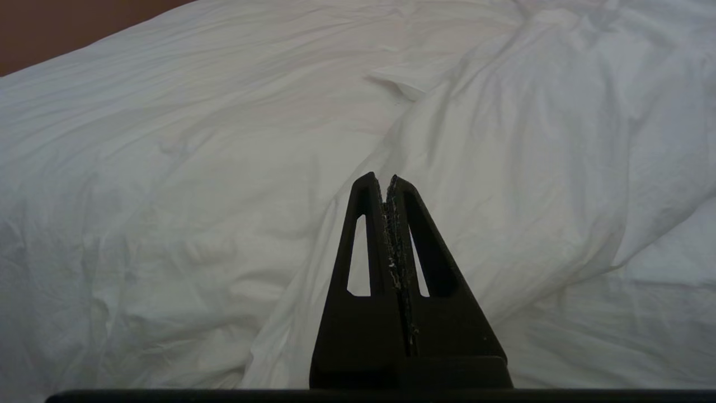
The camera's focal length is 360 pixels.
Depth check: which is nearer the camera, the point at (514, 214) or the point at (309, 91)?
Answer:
the point at (514, 214)
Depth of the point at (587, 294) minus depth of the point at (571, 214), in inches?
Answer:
2.3 in
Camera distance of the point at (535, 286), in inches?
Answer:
13.2 in
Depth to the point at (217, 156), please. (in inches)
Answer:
17.7 in
